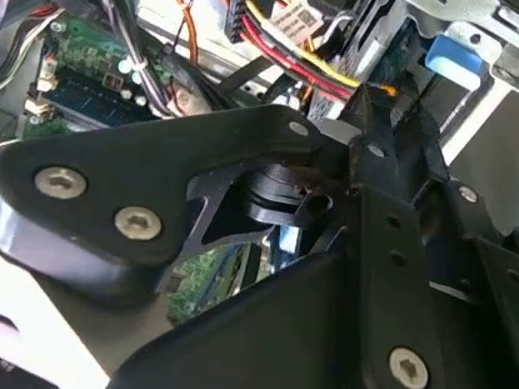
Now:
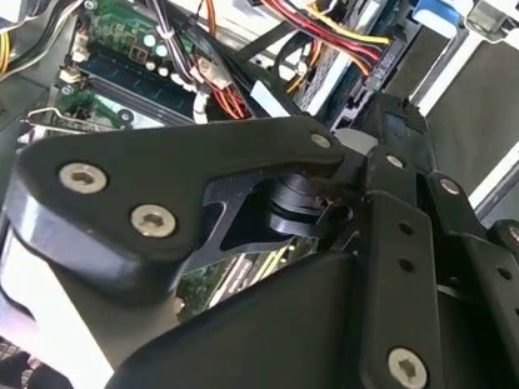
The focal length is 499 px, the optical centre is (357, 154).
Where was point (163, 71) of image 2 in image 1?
[140, 100]
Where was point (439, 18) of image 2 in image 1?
[458, 66]
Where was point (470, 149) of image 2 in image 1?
[486, 195]
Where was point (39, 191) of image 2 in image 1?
on the gripper
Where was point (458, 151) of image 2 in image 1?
hidden
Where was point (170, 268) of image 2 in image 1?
on the gripper
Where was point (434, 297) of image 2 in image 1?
on the gripper
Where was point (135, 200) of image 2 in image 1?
on the gripper
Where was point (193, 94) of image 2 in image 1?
hidden
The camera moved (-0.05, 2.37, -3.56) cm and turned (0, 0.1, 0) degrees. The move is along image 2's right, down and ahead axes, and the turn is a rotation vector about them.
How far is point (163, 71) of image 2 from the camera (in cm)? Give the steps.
In image 1: (140, 100)
Lens distortion: small
Corrected for the turn = (140, 100) rotated by (0, -0.1, 0) degrees = (139, 100)
Parallax in y = 100 − 71 = 29 px
Pixels from centre = 100 − 154 = -54 px
Depth = (focal length × move down − pixels from centre × move ahead) ÷ parallax = (499 × 2.37 − (-54) × (-3.56)) ÷ 29 = (1182.63 − 192.24) ÷ 29 = 990.39 ÷ 29 = 34.2 cm
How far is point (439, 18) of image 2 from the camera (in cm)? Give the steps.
In image 1: (458, 66)
Lens distortion: small
Corrected for the turn = (458, 66) rotated by (0, -0.1, 0) degrees = (457, 66)
Parallax in y = 66 − 18 = 48 px
Pixels from centre = 66 − 154 = -88 px
Depth = (focal length × move down − pixels from centre × move ahead) ÷ parallax = (499 × 2.37 − (-88) × (-3.56)) ÷ 48 = (1182.63 − 313.28) ÷ 48 = 869.35 ÷ 48 = 18.1 cm
